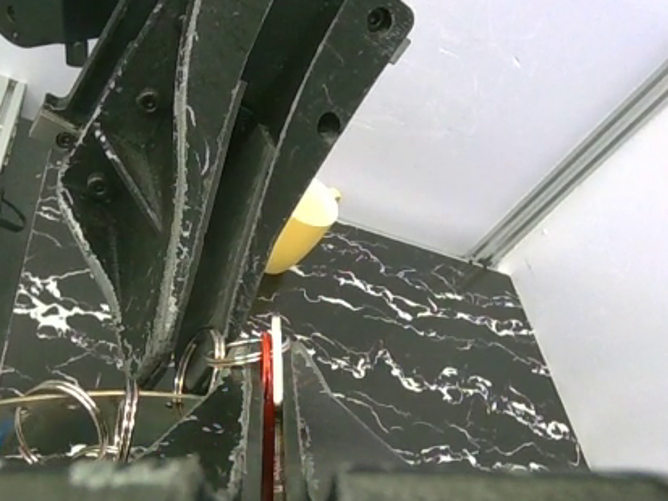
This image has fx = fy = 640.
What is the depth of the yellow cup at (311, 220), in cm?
73.0
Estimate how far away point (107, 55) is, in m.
0.19
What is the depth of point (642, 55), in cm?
77.9
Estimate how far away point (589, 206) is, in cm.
88.8
